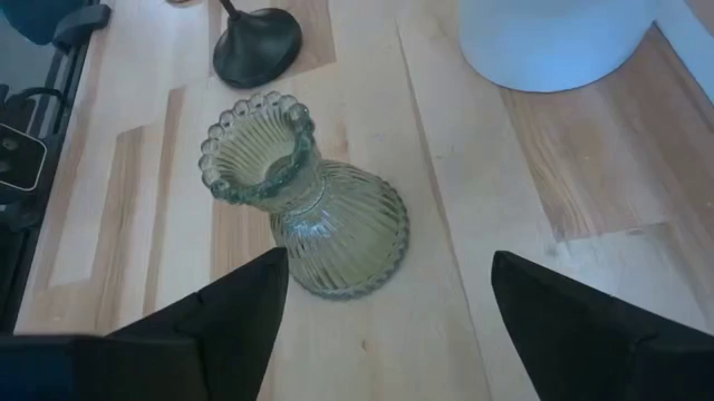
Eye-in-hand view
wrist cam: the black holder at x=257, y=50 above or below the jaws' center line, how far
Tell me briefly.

2.6 inches up in the tool frame.

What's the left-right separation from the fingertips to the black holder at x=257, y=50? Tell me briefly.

Approximately 3.1 inches left.

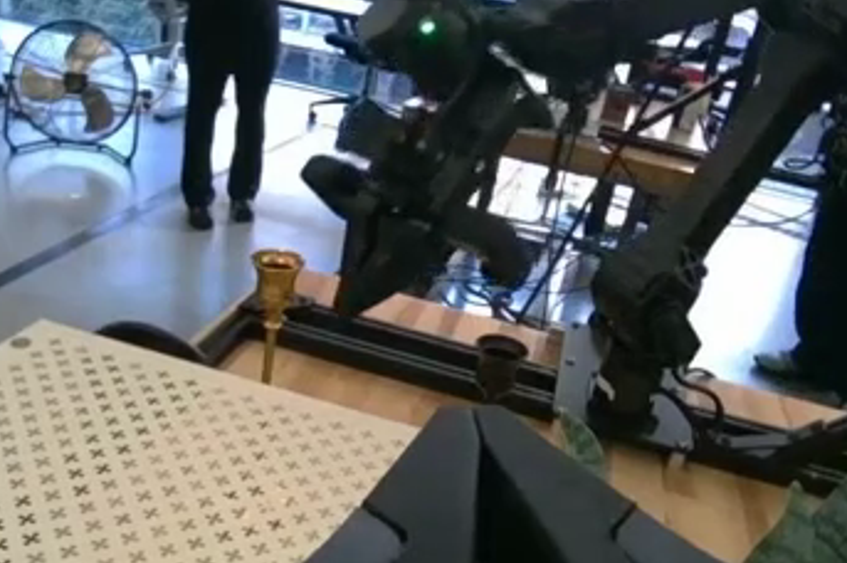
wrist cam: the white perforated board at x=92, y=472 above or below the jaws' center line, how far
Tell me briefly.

5.1 inches down in the tool frame.

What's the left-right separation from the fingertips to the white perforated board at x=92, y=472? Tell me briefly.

Approximately 5.7 inches left.

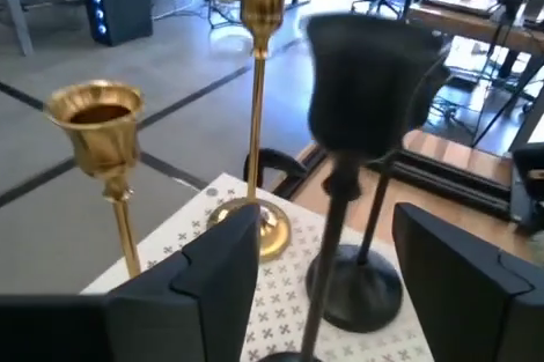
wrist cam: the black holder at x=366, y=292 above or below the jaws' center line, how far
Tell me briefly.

4.6 inches down in the tool frame.

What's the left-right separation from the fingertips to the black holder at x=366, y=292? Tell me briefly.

Approximately 1.5 inches right.

